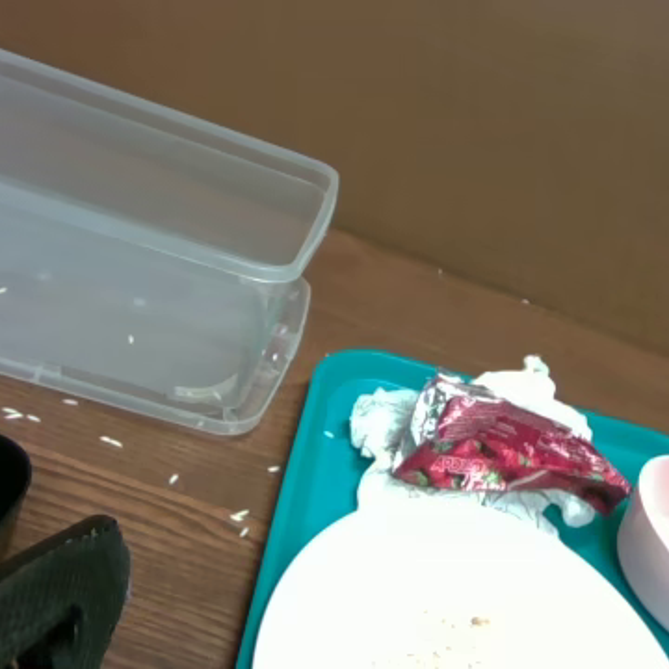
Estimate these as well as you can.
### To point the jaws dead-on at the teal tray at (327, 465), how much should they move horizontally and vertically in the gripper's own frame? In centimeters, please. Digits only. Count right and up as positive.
[-5.0, -13.7]

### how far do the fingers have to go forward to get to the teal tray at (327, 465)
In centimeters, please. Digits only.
19.6

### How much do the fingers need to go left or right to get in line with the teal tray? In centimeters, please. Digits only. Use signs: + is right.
-5.0

